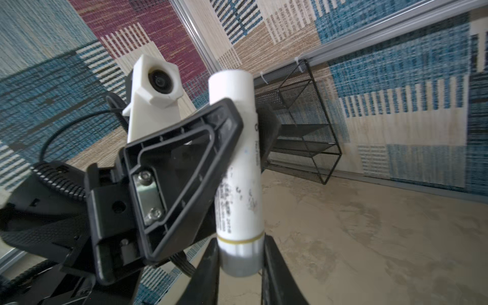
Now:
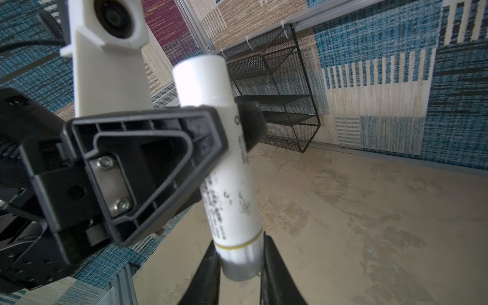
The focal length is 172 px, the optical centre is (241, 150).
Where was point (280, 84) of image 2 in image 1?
[296, 114]
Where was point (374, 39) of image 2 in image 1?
[394, 68]
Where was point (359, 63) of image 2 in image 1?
[380, 92]
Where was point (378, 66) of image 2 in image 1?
[401, 94]
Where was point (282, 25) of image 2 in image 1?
[296, 61]
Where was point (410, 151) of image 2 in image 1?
[452, 182]
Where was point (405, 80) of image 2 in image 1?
[435, 107]
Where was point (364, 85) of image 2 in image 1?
[388, 113]
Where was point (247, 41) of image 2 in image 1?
[261, 76]
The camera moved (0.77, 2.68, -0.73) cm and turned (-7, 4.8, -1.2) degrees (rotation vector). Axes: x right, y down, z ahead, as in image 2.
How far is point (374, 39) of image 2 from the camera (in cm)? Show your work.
Match in image 1: (394, 68)
Lens distortion: small, but non-square pixels can throw off triangulation
Estimated depth ~ 36.2 cm
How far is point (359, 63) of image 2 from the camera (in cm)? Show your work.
Match in image 1: (380, 92)
Lens distortion: small, but non-square pixels can throw off triangulation
Estimated depth ~ 40.7 cm
